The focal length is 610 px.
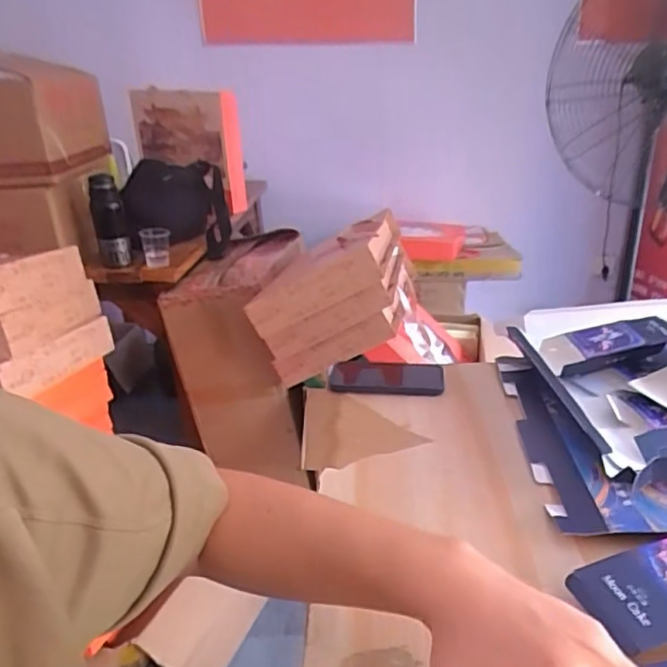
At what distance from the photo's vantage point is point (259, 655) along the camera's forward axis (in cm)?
129.7

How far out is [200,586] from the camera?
49.43 inches

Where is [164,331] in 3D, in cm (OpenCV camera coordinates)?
(-40.5, 0.0, 151.6)

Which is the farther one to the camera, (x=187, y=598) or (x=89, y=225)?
(x=89, y=225)

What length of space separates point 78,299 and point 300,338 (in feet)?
1.49

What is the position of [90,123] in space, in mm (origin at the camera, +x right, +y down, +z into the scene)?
(-528, -456, 1423)

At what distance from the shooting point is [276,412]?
155.2 centimetres

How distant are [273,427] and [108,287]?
1.686 ft

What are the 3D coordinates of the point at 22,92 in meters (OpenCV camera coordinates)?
(-0.597, -0.461, 1.272)

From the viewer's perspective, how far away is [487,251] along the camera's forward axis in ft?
7.39

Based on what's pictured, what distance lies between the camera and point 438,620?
34.6 cm

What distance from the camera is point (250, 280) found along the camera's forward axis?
1.49 metres

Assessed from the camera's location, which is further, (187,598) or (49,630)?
(187,598)

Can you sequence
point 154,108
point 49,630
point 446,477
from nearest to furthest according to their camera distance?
point 49,630 → point 446,477 → point 154,108

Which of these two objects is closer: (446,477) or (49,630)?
(49,630)

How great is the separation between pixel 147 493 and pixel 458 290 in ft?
6.38

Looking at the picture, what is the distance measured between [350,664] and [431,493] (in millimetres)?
236

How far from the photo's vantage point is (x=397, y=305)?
1499mm

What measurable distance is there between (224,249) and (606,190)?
40.97 inches

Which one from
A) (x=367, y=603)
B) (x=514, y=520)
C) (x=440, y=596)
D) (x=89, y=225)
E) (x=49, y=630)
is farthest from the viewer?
(x=89, y=225)

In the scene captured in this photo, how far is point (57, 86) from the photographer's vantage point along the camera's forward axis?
129.1cm

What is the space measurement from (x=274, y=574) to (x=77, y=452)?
172mm

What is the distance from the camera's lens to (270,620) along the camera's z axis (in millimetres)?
1363
